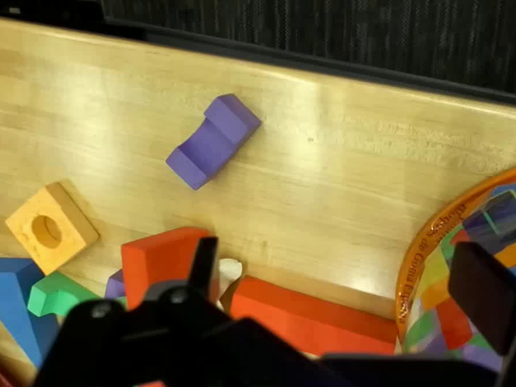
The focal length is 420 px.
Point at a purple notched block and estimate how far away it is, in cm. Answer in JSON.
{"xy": [231, 123], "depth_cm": 33.8}
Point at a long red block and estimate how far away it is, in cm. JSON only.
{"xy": [324, 328], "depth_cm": 37.9}
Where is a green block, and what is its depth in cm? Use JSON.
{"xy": [58, 293], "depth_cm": 47.9}
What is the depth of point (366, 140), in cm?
35.4
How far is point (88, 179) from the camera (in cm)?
44.6
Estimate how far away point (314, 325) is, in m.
0.380
